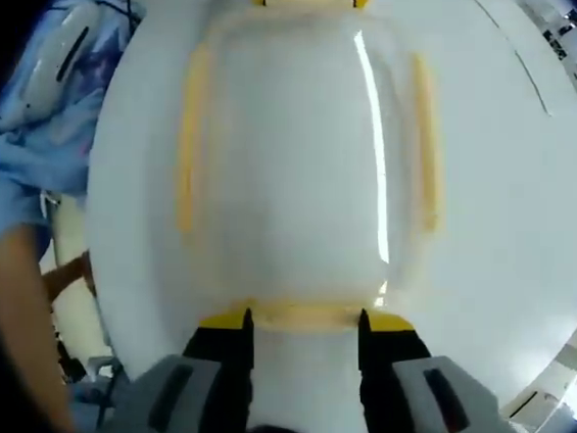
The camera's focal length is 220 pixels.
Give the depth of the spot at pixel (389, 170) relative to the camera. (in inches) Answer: The camera is 4.6 in from the spot at pixel (389, 170).
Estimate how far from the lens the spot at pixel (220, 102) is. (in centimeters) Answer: Approximately 12.8 cm.
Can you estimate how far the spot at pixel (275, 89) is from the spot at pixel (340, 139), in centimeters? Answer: 5.6 cm or so.
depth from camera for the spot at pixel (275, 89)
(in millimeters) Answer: Around 125 mm.
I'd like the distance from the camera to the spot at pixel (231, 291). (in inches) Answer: Roughly 4.9 in.
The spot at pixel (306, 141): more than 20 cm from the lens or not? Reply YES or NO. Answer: NO
